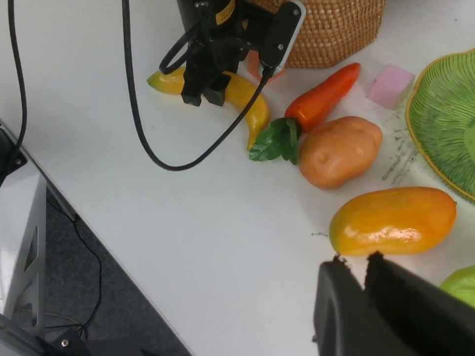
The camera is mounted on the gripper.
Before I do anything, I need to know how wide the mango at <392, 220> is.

2.5 inches.

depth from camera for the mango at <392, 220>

16.4 inches.

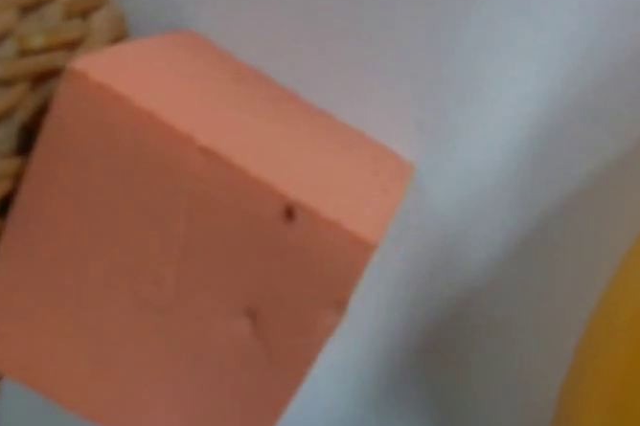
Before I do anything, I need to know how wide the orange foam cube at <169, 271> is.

1.3 inches.

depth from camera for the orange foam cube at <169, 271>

3.2 inches.

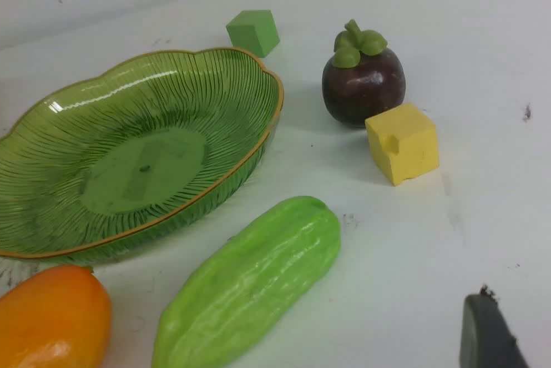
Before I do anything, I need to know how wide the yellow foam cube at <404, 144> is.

1.9 inches.

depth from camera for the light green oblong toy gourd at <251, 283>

9.6 inches.

